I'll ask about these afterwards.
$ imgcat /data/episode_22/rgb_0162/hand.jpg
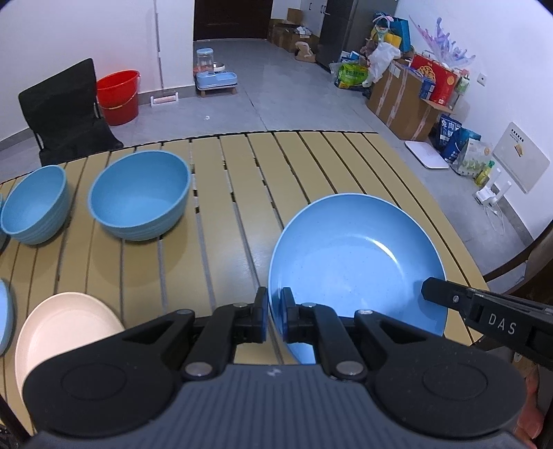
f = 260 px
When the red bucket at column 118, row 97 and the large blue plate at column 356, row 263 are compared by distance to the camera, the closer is the large blue plate.
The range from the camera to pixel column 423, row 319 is 16.7 cm.
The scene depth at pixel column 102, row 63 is 113.5 cm.
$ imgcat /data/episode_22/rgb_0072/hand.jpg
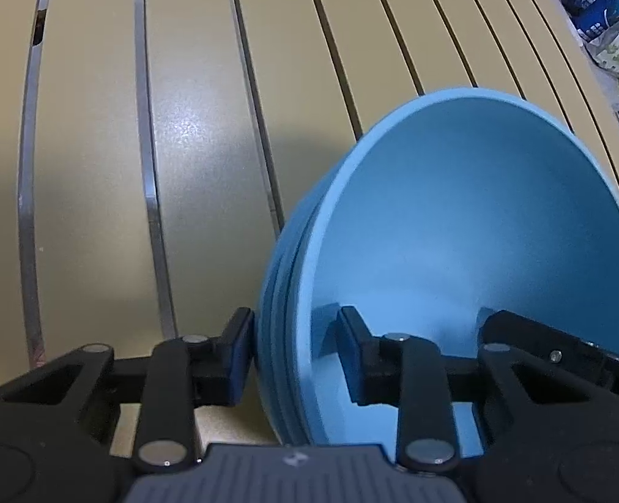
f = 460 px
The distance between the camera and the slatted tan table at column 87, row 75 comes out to 18.9 cm.
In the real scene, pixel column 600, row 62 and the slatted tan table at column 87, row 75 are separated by 190.5 cm, point to point.
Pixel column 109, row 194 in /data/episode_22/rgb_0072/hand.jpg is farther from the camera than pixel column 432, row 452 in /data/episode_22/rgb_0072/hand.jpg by 11.9 cm.
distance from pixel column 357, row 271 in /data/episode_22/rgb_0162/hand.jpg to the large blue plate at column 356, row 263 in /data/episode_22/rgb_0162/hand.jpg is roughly 0.6 cm
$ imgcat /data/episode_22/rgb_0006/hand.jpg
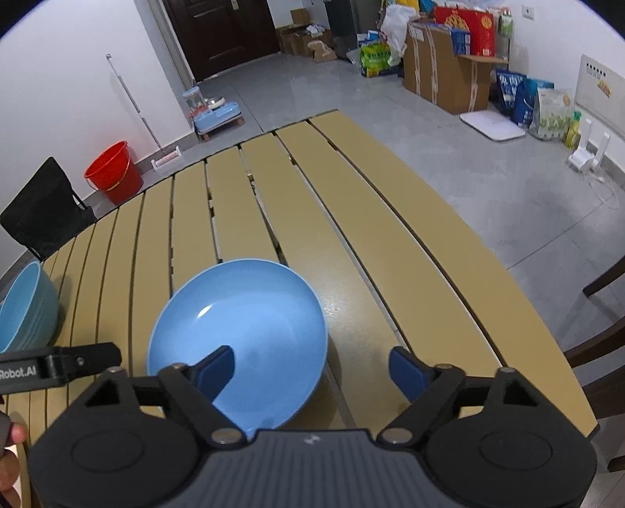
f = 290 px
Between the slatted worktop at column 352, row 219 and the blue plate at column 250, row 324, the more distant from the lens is the slatted worktop.
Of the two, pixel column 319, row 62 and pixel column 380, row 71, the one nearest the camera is pixel column 380, row 71.
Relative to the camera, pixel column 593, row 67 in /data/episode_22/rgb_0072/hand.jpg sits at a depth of 143.9 cm.
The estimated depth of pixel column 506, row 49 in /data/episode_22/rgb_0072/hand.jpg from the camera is 32.9 cm.
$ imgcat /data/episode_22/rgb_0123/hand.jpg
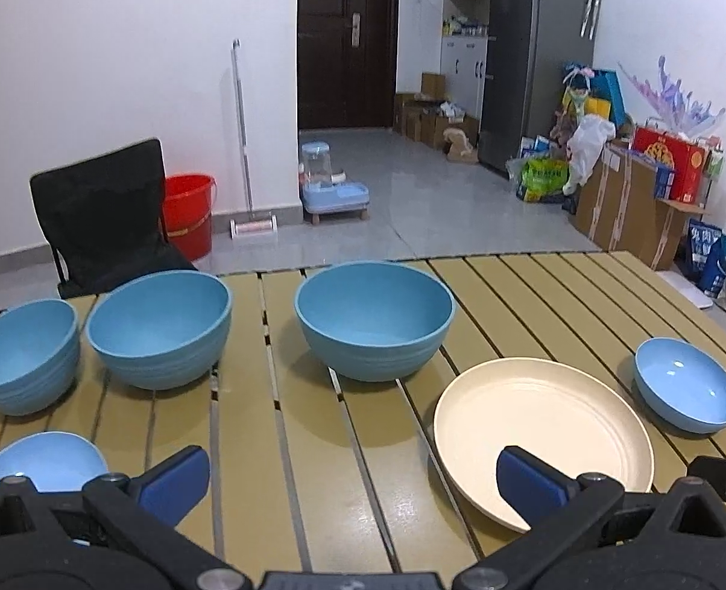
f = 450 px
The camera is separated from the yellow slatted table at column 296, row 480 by 32.0 cm.
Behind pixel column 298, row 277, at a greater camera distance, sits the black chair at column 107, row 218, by 41.3 cm.
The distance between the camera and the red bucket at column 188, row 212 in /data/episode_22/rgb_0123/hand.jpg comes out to 157.4 cm.
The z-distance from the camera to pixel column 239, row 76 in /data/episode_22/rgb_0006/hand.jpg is 249.0 cm.
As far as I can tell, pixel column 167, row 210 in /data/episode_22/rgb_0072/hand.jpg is 18.9 cm from the camera.
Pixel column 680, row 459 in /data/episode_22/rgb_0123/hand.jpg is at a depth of 32.7 cm.
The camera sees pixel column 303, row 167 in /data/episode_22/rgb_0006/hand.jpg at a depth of 33.1 cm.
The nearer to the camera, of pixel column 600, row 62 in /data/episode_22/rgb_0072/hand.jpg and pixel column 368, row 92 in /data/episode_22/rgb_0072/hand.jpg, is pixel column 368, row 92 in /data/episode_22/rgb_0072/hand.jpg.
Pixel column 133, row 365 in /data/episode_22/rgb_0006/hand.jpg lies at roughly 22.5 cm from the camera.
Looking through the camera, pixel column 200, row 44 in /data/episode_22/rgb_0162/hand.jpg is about 274.3 cm away.
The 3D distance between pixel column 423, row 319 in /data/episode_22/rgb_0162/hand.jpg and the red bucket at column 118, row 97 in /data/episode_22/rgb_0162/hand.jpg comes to 169.4 cm.
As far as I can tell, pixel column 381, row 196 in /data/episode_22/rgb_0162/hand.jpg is 45.1 cm from the camera.
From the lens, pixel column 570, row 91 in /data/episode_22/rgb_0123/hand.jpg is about 224.3 cm away.
